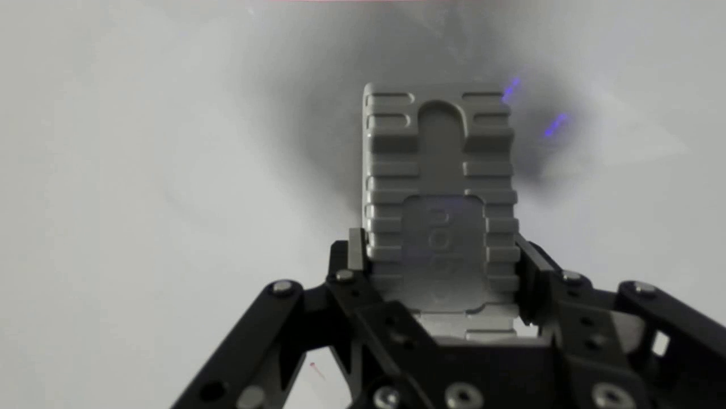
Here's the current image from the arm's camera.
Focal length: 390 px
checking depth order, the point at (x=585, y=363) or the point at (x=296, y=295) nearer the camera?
The point at (x=585, y=363)

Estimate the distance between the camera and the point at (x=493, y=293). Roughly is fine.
Approx. 5 inches

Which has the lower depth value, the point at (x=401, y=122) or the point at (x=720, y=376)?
The point at (x=720, y=376)

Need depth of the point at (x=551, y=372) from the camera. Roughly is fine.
Approx. 3 inches

